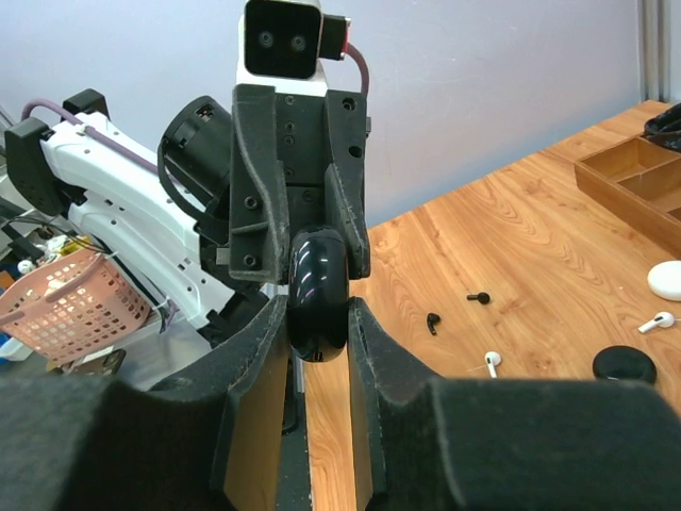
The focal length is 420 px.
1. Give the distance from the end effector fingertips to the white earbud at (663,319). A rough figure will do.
About 42 cm
